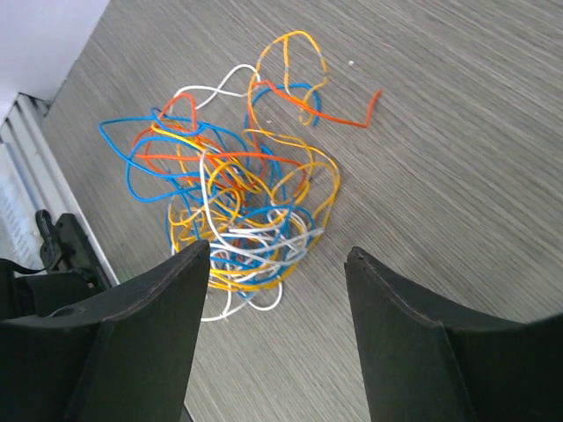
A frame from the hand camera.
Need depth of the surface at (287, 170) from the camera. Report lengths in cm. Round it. approx. 25 cm
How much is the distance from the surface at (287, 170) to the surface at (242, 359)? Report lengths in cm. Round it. approx. 15 cm
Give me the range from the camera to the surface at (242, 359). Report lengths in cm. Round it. approx. 26 cm
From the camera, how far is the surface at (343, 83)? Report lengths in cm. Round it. approx. 24 cm
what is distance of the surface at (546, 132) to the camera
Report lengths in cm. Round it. approx. 18 cm
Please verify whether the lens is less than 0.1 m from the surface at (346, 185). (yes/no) no
